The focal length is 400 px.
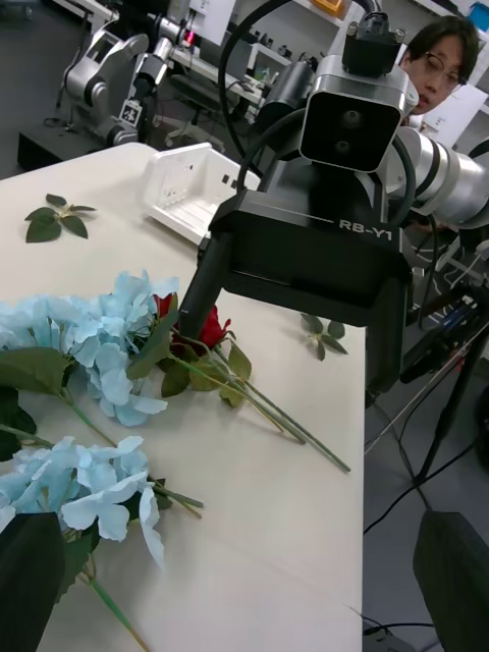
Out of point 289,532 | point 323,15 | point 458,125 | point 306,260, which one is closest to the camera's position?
point 306,260

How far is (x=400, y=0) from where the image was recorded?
13.027 ft

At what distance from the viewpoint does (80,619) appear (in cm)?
30.5

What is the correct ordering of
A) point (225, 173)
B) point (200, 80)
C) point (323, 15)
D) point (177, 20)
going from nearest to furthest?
point (225, 173)
point (177, 20)
point (200, 80)
point (323, 15)

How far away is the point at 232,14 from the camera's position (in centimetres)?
274.9

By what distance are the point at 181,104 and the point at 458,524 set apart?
4305mm

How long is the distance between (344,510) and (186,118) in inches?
160.15

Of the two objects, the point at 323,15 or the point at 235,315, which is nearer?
the point at 235,315

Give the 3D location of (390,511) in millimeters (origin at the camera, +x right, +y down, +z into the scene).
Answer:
(576, 722, 1539)

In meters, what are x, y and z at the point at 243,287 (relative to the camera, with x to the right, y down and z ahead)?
(0.001, -0.023, 0.240)

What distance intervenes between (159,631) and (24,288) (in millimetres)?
427

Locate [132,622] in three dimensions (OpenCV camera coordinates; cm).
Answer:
(-8.8, 23.9, 31.8)

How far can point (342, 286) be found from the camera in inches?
8.91

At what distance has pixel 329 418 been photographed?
1.965 ft

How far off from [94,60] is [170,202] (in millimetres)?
1519

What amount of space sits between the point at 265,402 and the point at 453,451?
1.842 m

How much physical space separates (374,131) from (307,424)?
42.7cm

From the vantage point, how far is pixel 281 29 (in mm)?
5184

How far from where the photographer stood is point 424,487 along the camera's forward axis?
171.3cm

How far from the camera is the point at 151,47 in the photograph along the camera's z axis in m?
2.003

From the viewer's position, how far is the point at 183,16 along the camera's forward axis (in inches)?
75.49

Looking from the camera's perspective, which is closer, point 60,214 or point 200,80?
point 60,214

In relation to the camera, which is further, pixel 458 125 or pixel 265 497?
pixel 458 125
